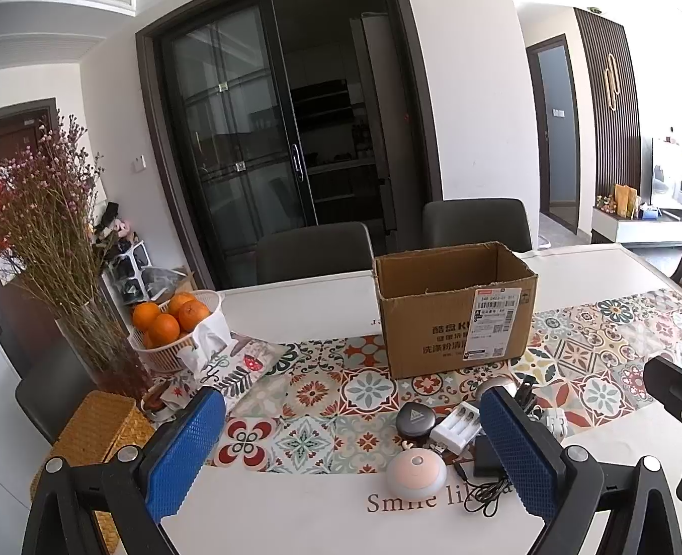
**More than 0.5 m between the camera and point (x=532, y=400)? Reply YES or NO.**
NO.

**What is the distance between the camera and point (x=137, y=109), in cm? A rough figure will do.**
141 cm.

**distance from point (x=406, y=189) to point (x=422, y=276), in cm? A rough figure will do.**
137 cm.

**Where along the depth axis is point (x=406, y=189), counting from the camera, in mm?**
1782 mm.

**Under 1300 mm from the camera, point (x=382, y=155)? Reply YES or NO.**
NO.

